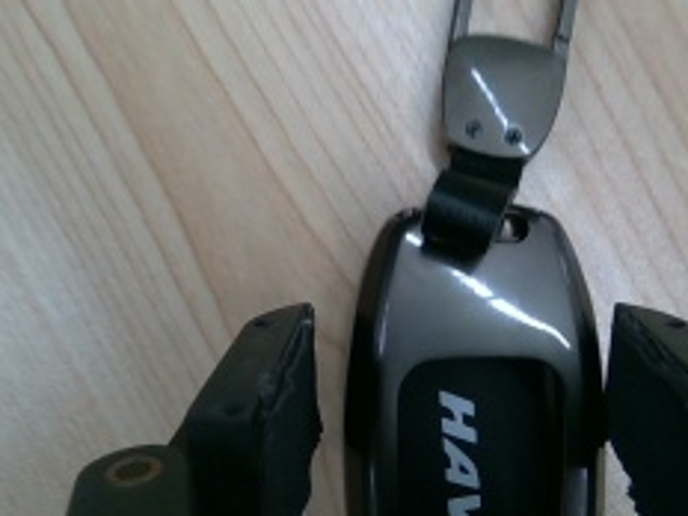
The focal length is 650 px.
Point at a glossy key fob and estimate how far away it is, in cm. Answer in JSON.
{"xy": [473, 458], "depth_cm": 8.5}
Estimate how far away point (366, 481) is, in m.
0.085
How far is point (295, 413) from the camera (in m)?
0.080
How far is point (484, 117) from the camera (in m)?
0.108
